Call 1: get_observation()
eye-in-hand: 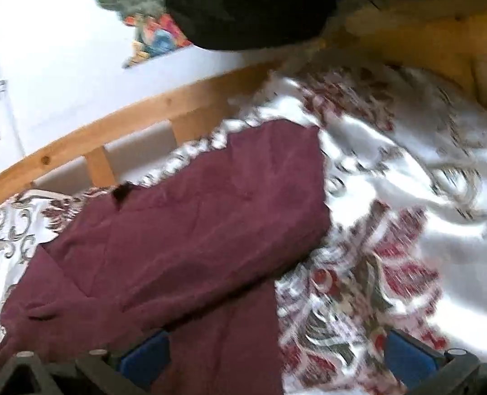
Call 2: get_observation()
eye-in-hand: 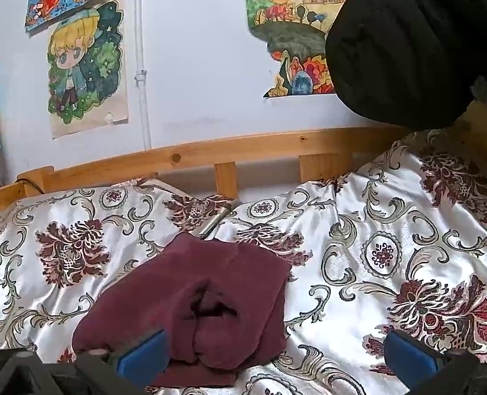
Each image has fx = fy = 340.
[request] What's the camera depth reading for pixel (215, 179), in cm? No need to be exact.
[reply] roughly 77 cm
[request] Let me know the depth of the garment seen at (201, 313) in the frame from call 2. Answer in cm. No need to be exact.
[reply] roughly 30 cm
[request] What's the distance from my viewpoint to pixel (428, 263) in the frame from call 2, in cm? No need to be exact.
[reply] roughly 37 cm
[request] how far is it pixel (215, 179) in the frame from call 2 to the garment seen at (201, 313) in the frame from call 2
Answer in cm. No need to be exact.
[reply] roughly 49 cm
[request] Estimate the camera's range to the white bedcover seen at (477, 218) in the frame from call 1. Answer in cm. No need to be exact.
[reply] roughly 15 cm
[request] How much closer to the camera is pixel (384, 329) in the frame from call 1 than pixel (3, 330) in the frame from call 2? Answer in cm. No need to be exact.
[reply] 20 cm
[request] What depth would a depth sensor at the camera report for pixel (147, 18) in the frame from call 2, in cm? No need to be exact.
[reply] roughly 77 cm
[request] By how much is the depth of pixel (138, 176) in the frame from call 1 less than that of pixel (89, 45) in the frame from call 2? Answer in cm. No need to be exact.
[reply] 13 cm
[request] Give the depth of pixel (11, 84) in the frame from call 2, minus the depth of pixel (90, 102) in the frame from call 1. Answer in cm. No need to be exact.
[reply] 17 cm
